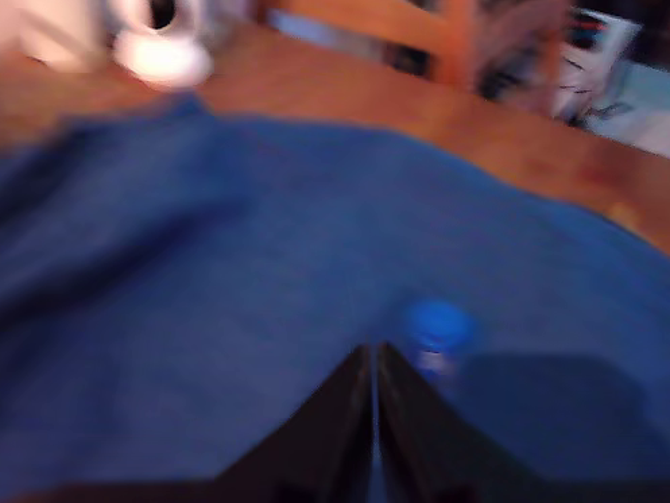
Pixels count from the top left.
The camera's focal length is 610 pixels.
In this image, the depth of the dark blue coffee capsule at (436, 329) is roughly 0.343 m.
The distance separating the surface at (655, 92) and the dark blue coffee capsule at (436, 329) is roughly 2.323 m.
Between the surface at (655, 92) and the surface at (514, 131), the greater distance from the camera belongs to the surface at (655, 92).
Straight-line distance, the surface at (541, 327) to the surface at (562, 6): 0.680 m.
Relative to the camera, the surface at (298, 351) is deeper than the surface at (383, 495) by 0.062 m.
